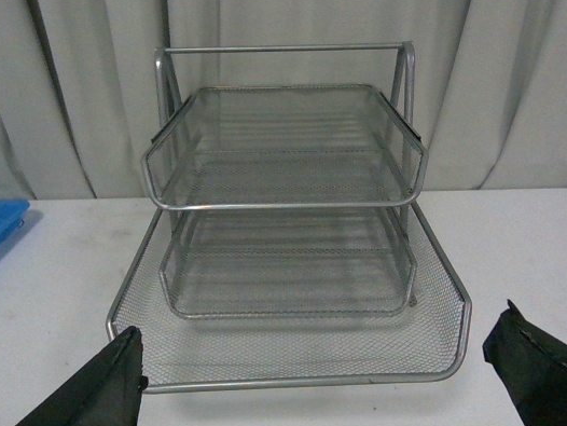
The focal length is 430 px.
real distance the point at x=160, y=17 to the point at x=132, y=425 - 613 millimeters
depth to the point at x=458, y=361 - 303 millimeters
the point at x=458, y=361 to the point at x=43, y=88 straight line - 654 millimeters
the point at x=544, y=170 vs the point at x=132, y=425 depth delta - 650 millimeters
the point at x=328, y=204 depth value - 389 millimeters
depth at the point at x=43, y=88 - 633 millimeters
the point at x=160, y=17 range from camera - 595 millimeters
